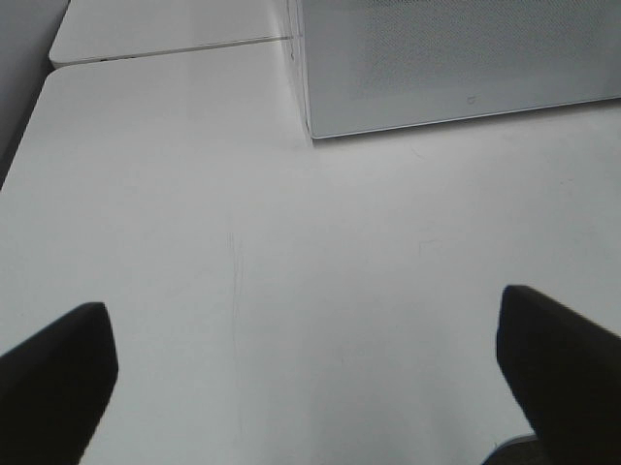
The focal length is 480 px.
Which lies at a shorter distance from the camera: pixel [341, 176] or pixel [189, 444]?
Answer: Pixel [189, 444]
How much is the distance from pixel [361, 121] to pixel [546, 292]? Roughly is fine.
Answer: About 10 inches
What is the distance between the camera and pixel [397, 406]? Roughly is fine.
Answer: About 14 inches
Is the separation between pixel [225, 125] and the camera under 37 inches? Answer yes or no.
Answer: Yes
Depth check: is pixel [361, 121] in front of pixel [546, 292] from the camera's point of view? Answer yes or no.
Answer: No
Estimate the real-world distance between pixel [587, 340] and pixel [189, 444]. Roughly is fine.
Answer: About 13 inches
